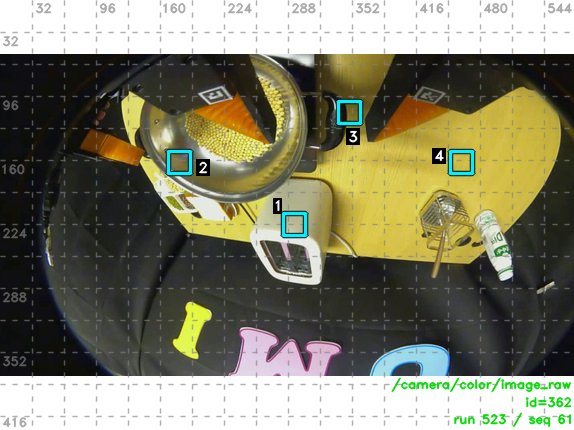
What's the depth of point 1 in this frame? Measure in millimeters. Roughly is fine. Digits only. 287
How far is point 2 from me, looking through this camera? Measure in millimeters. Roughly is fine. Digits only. 287
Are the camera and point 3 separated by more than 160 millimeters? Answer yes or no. yes
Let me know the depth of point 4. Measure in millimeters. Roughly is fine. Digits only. 225
